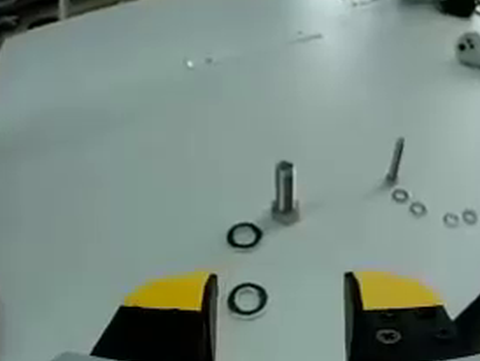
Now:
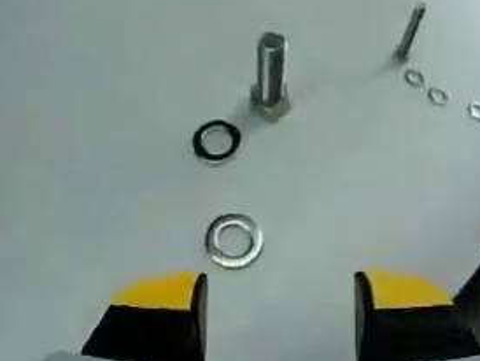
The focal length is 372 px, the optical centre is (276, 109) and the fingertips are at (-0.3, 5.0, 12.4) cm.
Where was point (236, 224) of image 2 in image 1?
[251, 290]
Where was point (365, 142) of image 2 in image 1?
[354, 242]
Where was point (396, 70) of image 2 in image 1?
[387, 190]
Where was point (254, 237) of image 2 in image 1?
[265, 299]
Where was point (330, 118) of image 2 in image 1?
[332, 224]
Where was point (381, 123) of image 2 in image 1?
[369, 229]
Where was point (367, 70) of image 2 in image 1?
[363, 191]
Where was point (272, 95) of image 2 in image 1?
[286, 206]
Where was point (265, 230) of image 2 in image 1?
[274, 297]
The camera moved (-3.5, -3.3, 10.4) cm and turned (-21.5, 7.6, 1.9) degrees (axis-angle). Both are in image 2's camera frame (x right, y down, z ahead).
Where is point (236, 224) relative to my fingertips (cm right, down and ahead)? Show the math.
Same point in image 1: (251, 290)
Lens distortion: too large to triangulate
Depth ≈ 23.2 cm
Right of the camera ≈ -2.6 cm
Down from the camera ≈ 7.4 cm
From the fingertips = (right, down, depth) − fingertips = (-2.6, 7.4, 23.2) − (-0.3, 5.0, 12.4) = (-2.3, 2.4, 10.8) cm
If I closed now, would that point be between the fingertips? no
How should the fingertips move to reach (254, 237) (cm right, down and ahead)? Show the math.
Same point in image 1: (265, 299)
Lens distortion: too large to triangulate
Depth ≈ 22.7 cm
Right of the camera ≈ -1.4 cm
Down from the camera ≈ 8.1 cm
From the fingertips = (right, down, depth) − fingertips = (-1.4, 8.1, 22.7) − (-0.3, 5.0, 12.4) = (-1.1, 3.1, 10.3) cm
If I closed now, would that point be between the fingertips? no
